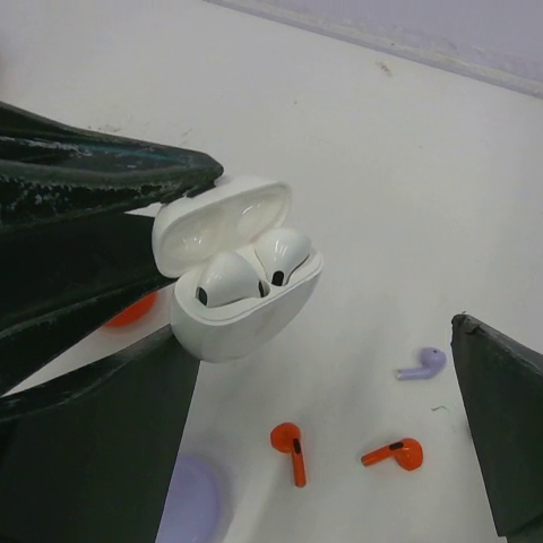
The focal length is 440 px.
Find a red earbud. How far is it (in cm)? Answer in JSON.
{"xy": [405, 451], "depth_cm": 23.1}
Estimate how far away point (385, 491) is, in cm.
22.8
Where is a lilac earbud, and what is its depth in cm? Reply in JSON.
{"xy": [433, 361], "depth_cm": 26.5}
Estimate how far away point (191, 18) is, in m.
0.521
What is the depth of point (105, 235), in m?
0.121
